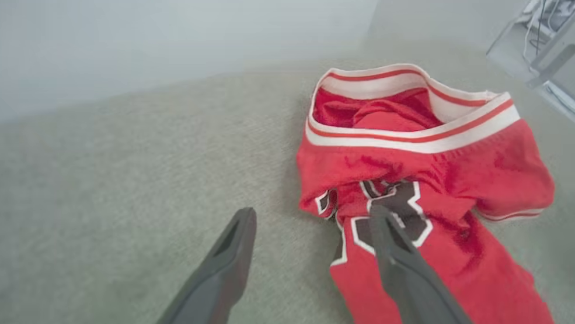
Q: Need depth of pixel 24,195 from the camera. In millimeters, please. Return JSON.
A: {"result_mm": 190}
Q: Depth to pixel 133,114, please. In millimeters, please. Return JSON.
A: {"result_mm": 259}
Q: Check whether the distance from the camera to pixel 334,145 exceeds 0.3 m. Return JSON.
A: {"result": false}
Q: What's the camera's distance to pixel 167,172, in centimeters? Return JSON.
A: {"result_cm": 21.8}
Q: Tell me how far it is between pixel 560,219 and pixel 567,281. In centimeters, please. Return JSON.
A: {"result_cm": 8.1}
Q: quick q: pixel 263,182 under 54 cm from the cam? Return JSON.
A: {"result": true}
